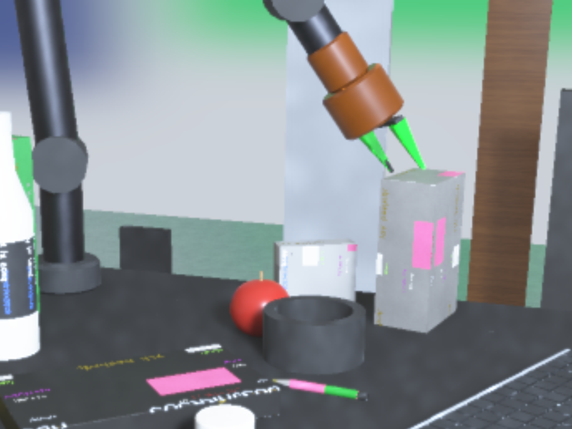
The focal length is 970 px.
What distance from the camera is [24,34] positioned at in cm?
109.0

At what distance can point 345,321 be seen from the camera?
89.9 cm

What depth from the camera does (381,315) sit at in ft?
3.417

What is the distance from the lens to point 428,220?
99.8 centimetres

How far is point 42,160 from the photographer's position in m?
1.102

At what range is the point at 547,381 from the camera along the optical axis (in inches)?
33.28

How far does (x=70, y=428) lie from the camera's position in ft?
2.350

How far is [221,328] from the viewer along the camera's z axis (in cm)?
102.4
